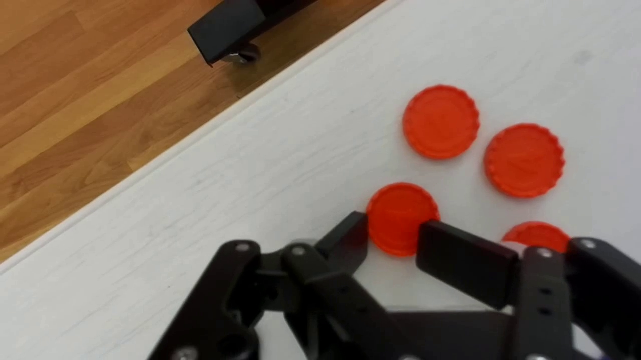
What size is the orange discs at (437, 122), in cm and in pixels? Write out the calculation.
Physical size: about 3.2 cm
Edge pixels: (402, 122), (479, 122)
Size in pixels = 479 - 402 = 77 px
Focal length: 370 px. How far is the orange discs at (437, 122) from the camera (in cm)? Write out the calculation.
Depth = focal length * physical size / size in pixels = 370 * 3.2 / 77 = 15.4 cm
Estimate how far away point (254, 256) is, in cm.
12.0
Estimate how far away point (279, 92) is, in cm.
16.1
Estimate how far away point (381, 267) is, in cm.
16.1
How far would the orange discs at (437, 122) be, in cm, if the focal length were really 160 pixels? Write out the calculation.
Depth = focal length * physical size / size in pixels = 160 * 3.2 / 77 = 6.6 cm
